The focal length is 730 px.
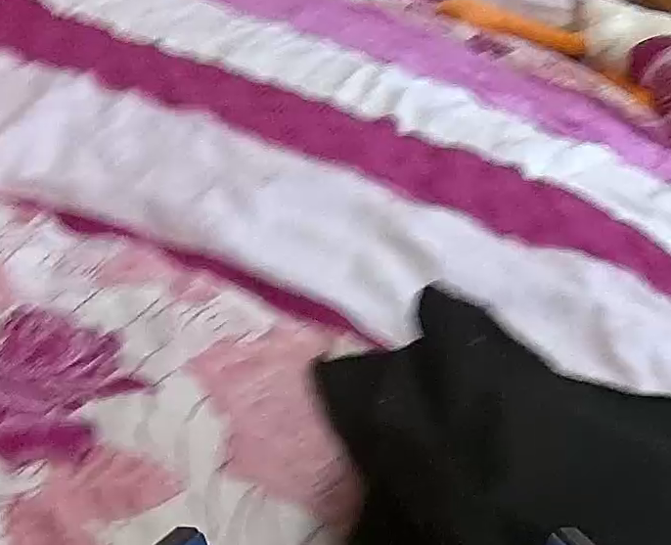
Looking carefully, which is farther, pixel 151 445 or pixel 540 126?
pixel 540 126

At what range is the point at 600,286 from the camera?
516 mm

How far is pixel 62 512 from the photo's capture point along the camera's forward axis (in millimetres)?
229

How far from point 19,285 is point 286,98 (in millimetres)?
422

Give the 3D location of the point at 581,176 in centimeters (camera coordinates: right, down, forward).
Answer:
(27.0, -11.2, 77.9)

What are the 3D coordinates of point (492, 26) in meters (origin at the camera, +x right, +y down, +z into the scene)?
(0.332, -0.543, 1.514)

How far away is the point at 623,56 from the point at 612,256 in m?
1.02

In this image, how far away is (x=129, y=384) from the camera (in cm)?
28.9

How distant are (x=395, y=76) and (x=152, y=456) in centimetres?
72.1

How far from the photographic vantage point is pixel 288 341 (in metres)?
0.36

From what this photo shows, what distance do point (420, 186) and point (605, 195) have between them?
278 mm

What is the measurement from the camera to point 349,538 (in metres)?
0.26

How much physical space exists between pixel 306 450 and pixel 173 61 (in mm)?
523

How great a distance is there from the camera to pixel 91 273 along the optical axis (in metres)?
0.35

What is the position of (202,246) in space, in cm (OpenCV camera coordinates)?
(-7.3, -1.6, 40.3)

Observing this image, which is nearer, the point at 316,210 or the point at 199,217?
the point at 199,217

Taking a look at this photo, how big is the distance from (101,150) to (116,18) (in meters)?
0.39

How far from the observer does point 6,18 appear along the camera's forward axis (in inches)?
26.47

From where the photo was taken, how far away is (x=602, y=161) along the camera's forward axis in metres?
0.83

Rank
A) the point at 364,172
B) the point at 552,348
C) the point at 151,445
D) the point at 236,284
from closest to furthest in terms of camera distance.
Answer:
1. the point at 151,445
2. the point at 236,284
3. the point at 552,348
4. the point at 364,172

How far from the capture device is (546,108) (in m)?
1.06

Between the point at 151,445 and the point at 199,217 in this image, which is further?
the point at 199,217

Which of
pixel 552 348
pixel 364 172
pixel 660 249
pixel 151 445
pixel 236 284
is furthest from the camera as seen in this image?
pixel 660 249
